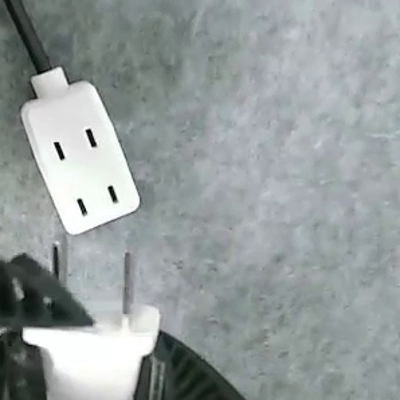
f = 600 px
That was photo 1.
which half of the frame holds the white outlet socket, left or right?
Left.

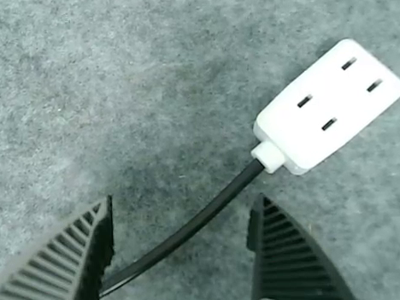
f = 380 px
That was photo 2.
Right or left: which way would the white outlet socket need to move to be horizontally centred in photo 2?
Left.

